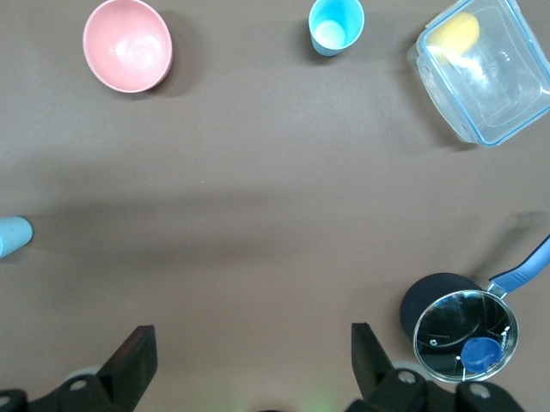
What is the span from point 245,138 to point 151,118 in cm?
16.5

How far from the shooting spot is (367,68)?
54.4 centimetres

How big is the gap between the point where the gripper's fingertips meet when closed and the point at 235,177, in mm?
440

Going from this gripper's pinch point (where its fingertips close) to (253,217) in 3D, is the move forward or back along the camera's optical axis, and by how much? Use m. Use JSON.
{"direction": "forward", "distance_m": 0.434}

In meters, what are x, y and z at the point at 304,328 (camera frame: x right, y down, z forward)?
(0.053, 0.233, 0.639)

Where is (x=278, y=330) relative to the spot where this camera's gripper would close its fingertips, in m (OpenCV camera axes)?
(0.013, 0.177, 0.477)

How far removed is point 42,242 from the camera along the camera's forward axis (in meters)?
0.62

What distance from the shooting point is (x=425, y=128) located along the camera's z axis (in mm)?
560

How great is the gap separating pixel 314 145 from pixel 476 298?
376 millimetres

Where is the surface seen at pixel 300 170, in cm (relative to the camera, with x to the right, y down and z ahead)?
(4.1, -6.4, 57.9)

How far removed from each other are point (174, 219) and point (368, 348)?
528 millimetres

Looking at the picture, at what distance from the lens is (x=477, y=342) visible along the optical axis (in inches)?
19.82

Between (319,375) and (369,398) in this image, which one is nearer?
(369,398)

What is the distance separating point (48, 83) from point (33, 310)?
43.3 centimetres

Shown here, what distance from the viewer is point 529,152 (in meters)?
0.56

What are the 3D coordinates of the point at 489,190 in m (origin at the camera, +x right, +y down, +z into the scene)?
(0.372, -0.030, 0.577)

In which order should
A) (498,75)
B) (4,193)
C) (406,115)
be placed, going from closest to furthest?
(498,75), (406,115), (4,193)

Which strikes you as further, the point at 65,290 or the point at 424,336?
the point at 65,290

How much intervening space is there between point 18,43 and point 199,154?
1.150ft

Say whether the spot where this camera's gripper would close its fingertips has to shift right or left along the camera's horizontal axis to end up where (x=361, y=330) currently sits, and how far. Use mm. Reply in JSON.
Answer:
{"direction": "right", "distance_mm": 46}

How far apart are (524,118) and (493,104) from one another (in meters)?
0.05

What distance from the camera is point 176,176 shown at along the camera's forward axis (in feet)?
1.93

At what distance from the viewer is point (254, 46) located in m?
0.54

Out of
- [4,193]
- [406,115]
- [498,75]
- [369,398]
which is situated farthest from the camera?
[4,193]

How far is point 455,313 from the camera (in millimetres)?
594

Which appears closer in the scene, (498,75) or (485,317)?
(498,75)

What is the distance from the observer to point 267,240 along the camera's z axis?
23.85 inches
